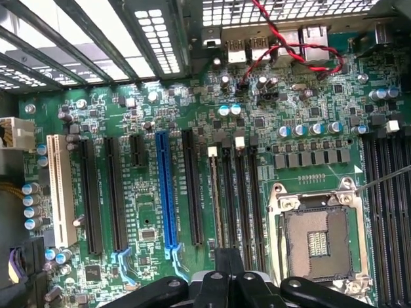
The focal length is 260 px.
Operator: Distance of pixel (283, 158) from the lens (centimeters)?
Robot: Approx. 20 cm
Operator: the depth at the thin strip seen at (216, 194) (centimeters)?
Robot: Approx. 19 cm
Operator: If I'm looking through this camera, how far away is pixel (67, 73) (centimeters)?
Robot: Approx. 18 cm
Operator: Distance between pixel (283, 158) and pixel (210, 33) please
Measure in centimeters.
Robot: Approx. 11 cm
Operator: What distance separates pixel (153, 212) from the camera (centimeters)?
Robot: Approx. 21 cm
